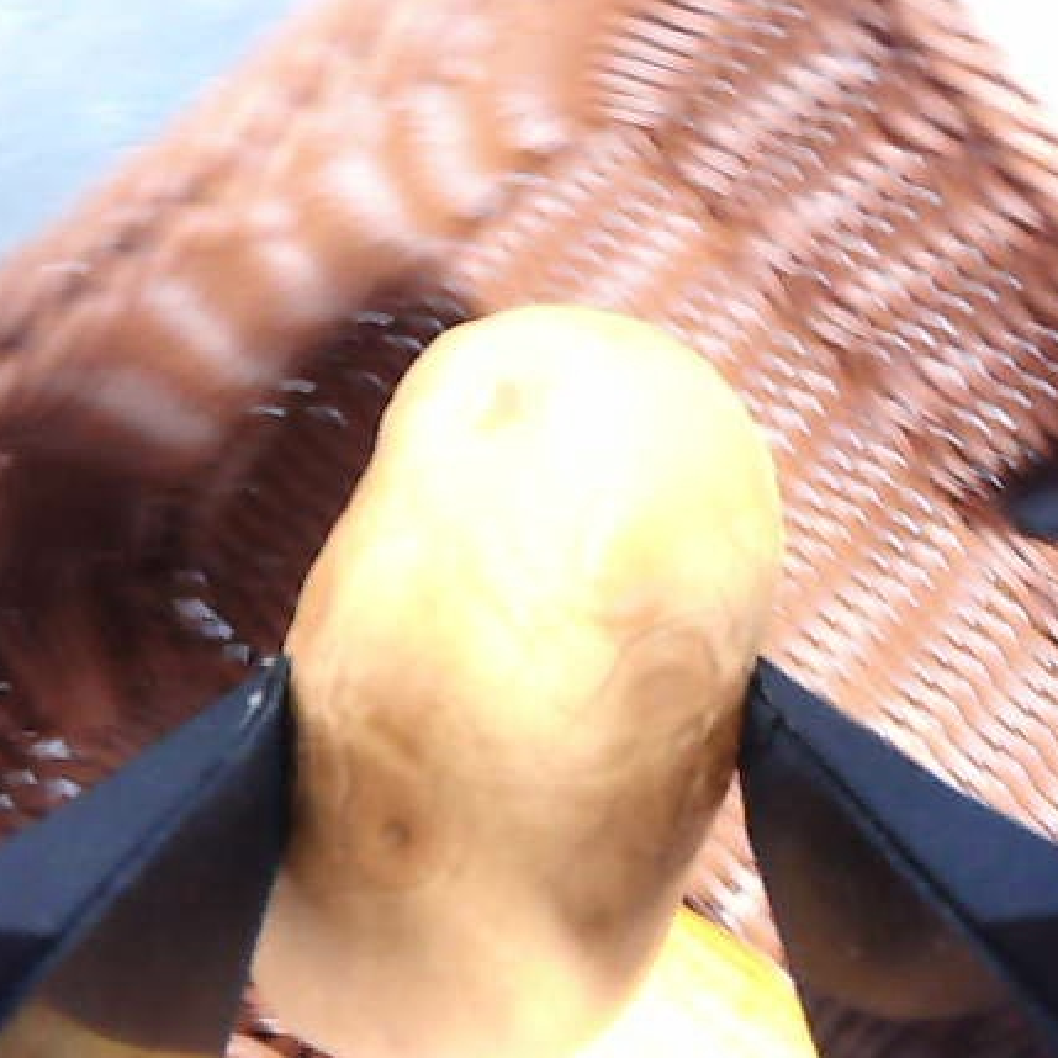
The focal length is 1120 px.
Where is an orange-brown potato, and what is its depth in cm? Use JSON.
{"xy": [533, 620], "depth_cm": 10.7}
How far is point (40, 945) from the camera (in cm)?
8.7
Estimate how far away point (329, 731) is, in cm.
11.6
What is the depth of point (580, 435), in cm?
11.2
